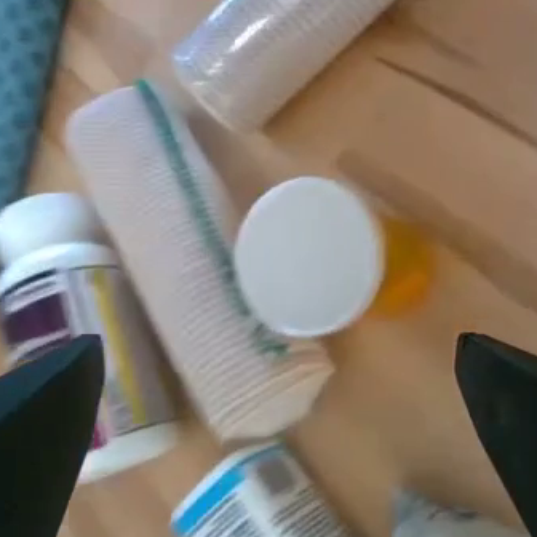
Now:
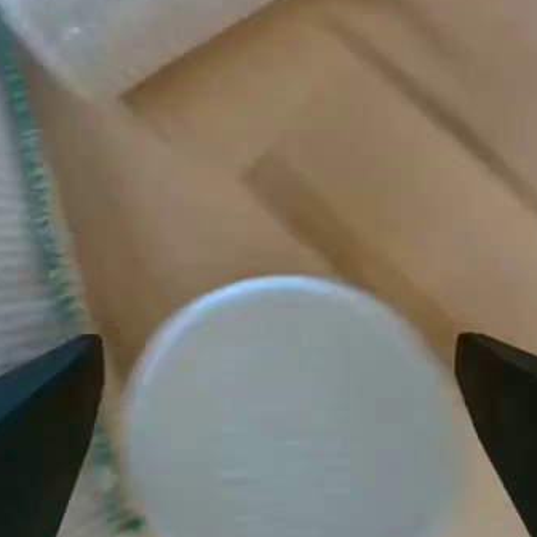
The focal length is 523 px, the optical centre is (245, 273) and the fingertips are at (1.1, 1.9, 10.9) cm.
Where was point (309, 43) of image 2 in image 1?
[373, 78]
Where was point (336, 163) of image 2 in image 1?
[392, 146]
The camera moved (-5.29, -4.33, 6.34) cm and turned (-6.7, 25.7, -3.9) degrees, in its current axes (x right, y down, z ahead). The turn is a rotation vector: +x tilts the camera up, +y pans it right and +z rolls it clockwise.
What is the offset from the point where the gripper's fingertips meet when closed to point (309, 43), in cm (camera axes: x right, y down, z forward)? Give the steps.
Same point in image 1: (373, 78)
Lens distortion: small
With the camera's turn undone = (373, 78) rotated by (6.7, -25.7, 3.9) degrees = (150, 9)
Shift in x = 150 − 309 = -159 px
Pixels from centre = 150 − 245 = -95 px
Depth = (focal length × move right − pixels from centre × move ahead) ÷ shift = (523 × (-5.29) − (-95) × 6.34) ÷ (-159) = (-2766.67 − (-602.3)) ÷ (-159) = -2164.37 ÷ (-159) = 13.6 cm
Right of the camera = (x − centre x) × depth ÷ focal length = (309 − 245) × 13.6 ÷ 523 = 1.7 cm
Down from the camera = (y − centre y) × depth ÷ focal length = (43 − 273) × 13.6 ÷ 523 = -6.0 cm
Offset = (right, down, depth) − fingertips = (1.7, -6.0, 13.6) − (1.1, 1.9, 10.9) = (0.6, -7.9, 2.7) cm
Is that point where the fingertips would close? no
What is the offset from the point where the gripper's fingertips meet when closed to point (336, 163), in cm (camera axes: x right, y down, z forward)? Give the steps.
Same point in image 1: (392, 146)
Lens distortion: small
With the camera's turn undone = (392, 146) rotated by (6.7, -25.7, 3.9) degrees = (164, 85)
Shift in x = 164 − 336 = -172 px
Pixels from centre = 164 − 245 = -81 px
Depth = (focal length × move right − pixels from centre × move ahead) ÷ shift = (523 × (-5.29) − (-81) × 6.34) ÷ (-172) = (-2766.67 − (-513.54)) ÷ (-172) = -2253.13 ÷ (-172) = 13.1 cm
Right of the camera = (x − centre x) × depth ÷ focal length = (336 − 245) × 13.1 ÷ 523 = 2.3 cm
Down from the camera = (y − centre y) × depth ÷ focal length = (163 − 273) × 13.1 ÷ 523 = -2.8 cm
Offset = (right, down, depth) − fingertips = (2.3, -2.8, 13.1) − (1.1, 1.9, 10.9) = (1.2, -4.7, 2.2) cm
Is that point where the fingertips would close? no
